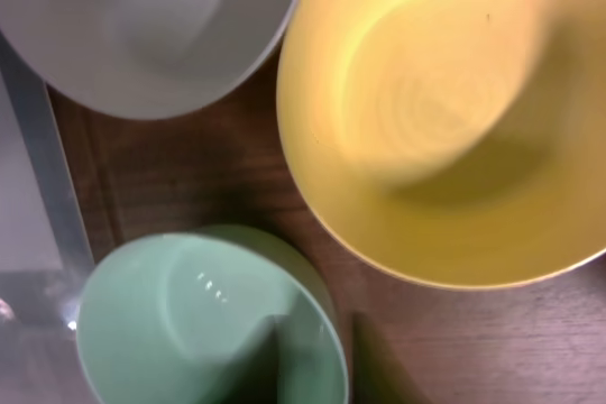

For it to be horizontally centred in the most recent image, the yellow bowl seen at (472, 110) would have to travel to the left.
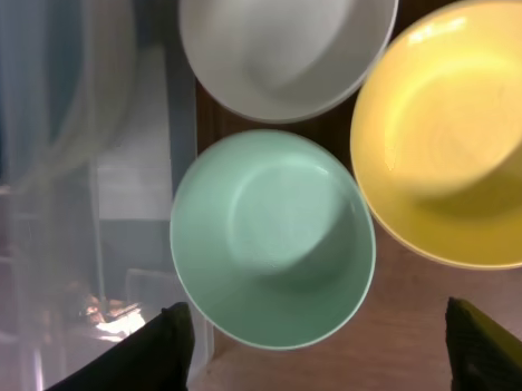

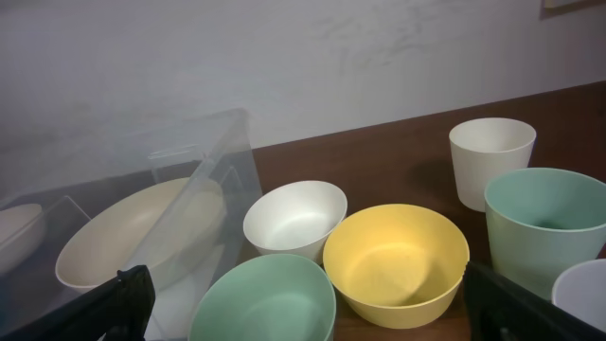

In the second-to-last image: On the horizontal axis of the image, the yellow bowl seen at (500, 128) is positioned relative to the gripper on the right.
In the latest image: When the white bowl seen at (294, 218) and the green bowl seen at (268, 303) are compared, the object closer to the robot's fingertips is the green bowl.
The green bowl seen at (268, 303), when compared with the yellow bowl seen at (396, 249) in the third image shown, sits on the left.
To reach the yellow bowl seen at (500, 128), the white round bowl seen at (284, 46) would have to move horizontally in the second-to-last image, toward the right.
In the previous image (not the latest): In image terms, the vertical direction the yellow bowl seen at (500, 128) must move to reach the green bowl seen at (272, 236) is down.
